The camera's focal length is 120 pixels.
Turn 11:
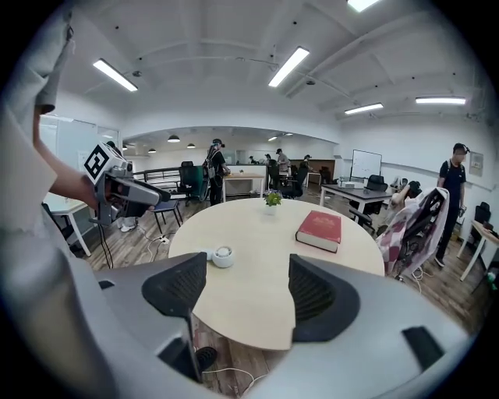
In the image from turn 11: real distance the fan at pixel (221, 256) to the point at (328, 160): 21 ft
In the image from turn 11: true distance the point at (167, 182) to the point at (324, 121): 21 ft
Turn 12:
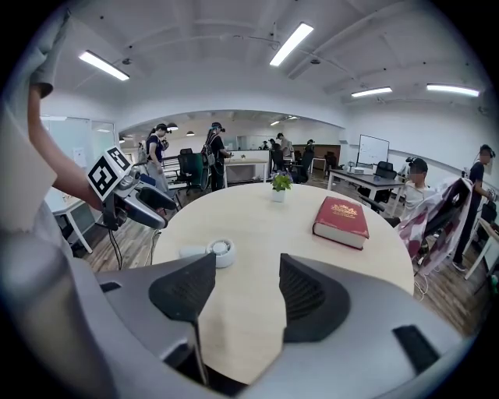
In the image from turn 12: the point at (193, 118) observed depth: 13 ft
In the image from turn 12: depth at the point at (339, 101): 11 ft
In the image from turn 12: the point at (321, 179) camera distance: 14 ft
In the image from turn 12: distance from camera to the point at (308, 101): 10 ft
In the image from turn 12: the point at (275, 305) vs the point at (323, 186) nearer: the point at (275, 305)
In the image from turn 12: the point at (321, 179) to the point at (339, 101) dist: 11 ft
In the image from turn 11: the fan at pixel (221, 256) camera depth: 1 ft
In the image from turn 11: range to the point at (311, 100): 11 ft
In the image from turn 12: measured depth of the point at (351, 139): 12 ft
